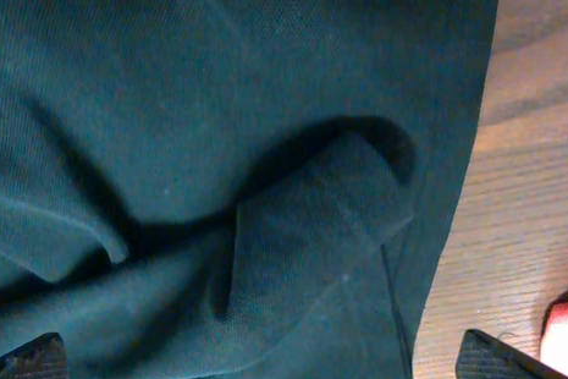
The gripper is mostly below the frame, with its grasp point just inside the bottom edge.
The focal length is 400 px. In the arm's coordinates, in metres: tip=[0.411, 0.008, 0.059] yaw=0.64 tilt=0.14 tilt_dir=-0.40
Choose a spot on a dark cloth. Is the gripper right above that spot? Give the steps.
Dark cloth: pixel (169, 169)
Going straight down, the gripper lands at: (251, 276)
Gap right in the image ≈ -0.027 m
Gap up in the image ≈ 0.022 m
Image right, in the arm's axes = (cos(yaw), sin(yaw)) = (cos(0.64), sin(0.64)) = (0.802, 0.597)
Image up, in the arm's axes = (-sin(yaw), cos(yaw)) = (-0.597, 0.802)
Move = gap right · image right + gap up · image up = -0.027 · (0.802, 0.597) + 0.022 · (-0.597, 0.802) = (-0.035, 0.002) m
Target = tip + move = (0.411, 0.008) + (-0.035, 0.002) = (0.376, 0.010) m
Length of the move = √((-0.035)² + 0.002²) = 0.035 m
Lined up (within 0.02 m)? 0.035 ≥ 0.02, so no
